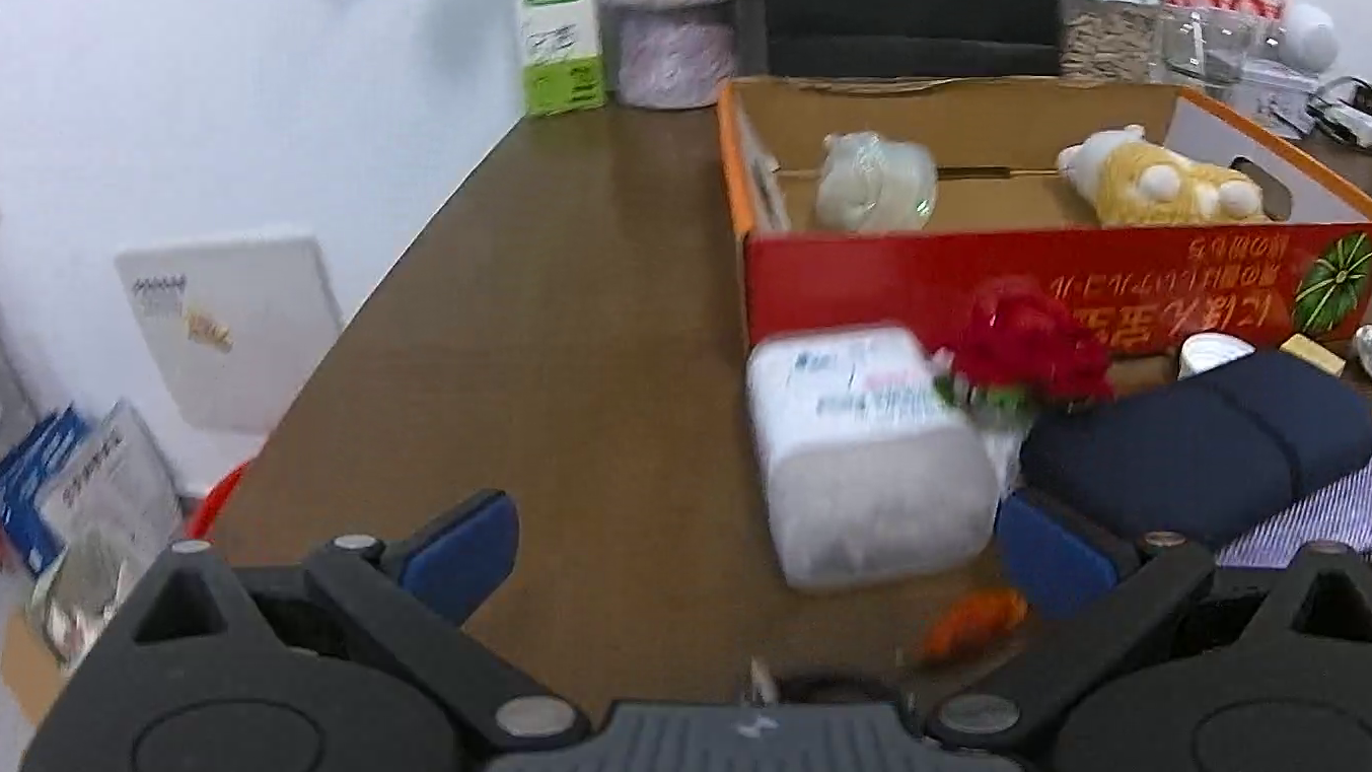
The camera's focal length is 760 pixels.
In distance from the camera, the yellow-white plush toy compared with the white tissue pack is farther.
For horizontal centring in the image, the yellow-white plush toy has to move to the left.
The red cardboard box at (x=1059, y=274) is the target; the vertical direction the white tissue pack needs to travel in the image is up.
